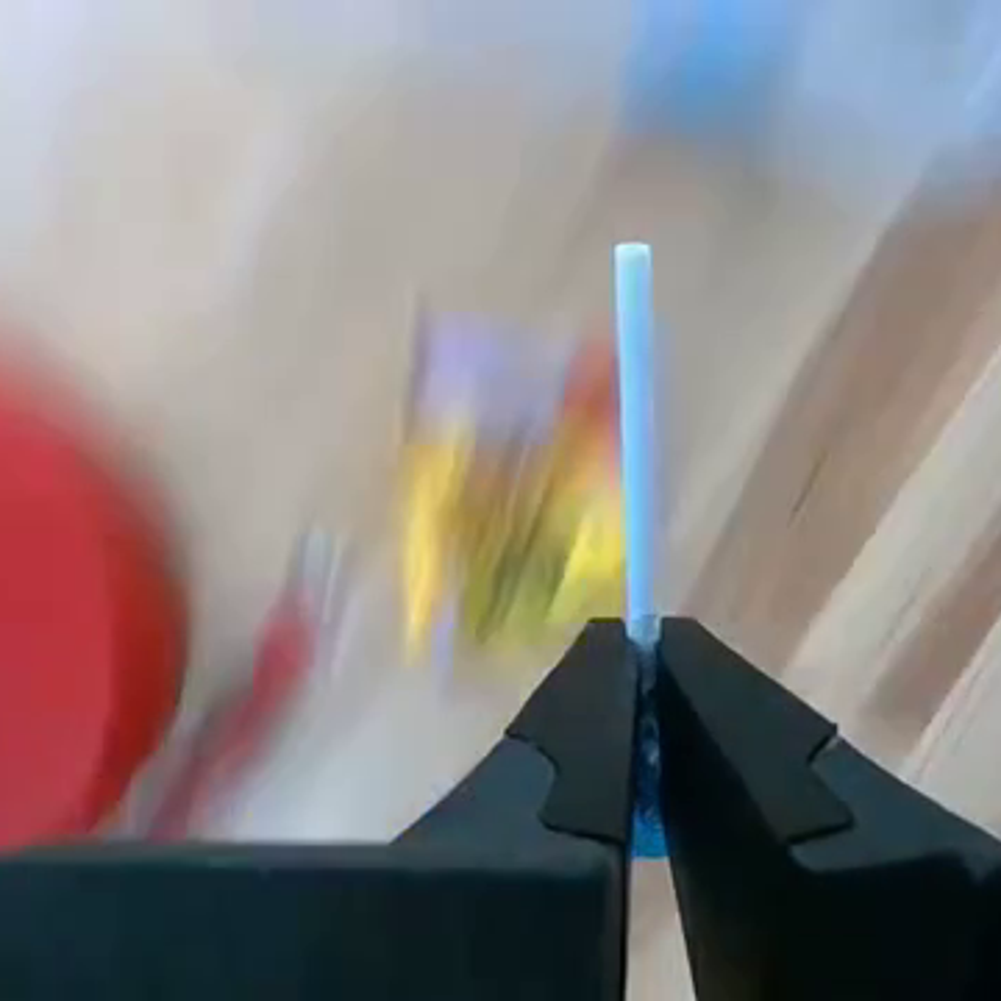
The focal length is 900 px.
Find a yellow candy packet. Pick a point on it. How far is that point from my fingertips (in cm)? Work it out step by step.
Where the fingertips would meet: at (654, 665), depth ≈ 11.0 cm
Yellow candy packet: at (513, 435), depth ≈ 22.9 cm
Ahead = object depth − fingertip depth = 22.9 − 11.0 = 11.9 cm
Right of the fingertips ≈ -2.5 cm
Down from the fingertips ≈ -3.8 cm
Straight-line distance = √(ahead² + right² + down²) = √(11.9² + (-2.5)² + (-3.8)²) = 12.7 cm
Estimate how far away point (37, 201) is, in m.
0.214
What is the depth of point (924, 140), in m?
0.237
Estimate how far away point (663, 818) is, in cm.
9.3
